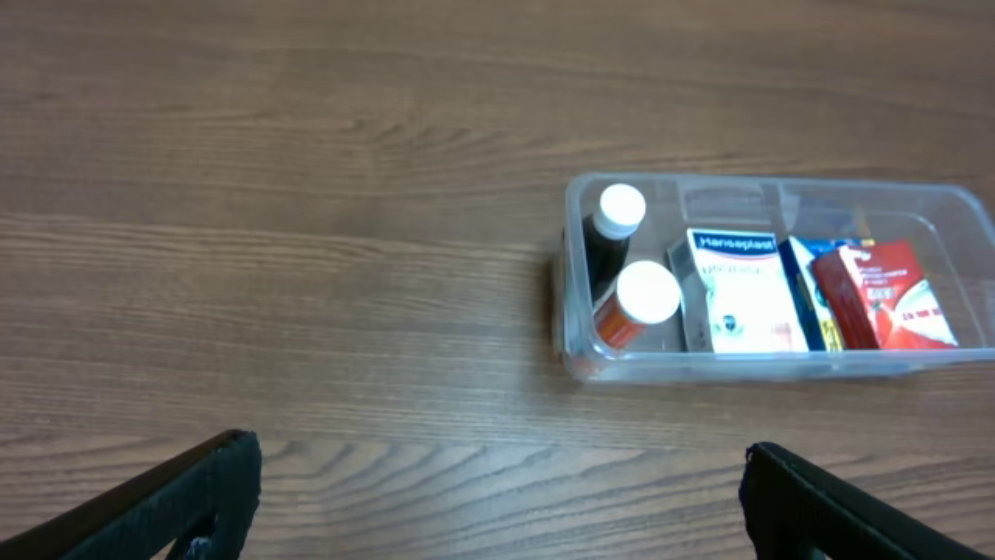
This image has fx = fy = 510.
Question: From the tips of the fingers, how far is it to the red box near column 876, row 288? Measure in millimetres.
Answer: 393 millimetres

Question: Forward gap along the gripper's pointing direction between gripper tips and the container near column 820, row 209? Measure in millimetres.
Answer: 301 millimetres

Question: I need to center on the container near column 820, row 209. Shift left or right?
Answer: right

